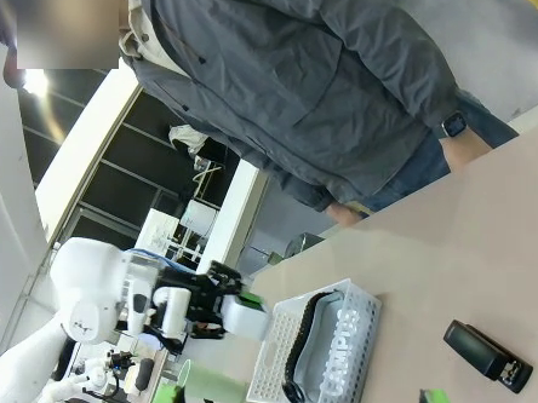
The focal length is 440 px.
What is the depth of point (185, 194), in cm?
546.5
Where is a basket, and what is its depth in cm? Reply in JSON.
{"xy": [350, 338], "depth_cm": 66.5}
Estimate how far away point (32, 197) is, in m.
3.800
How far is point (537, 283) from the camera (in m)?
0.422
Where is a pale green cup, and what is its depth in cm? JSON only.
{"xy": [202, 383], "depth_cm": 99.4}
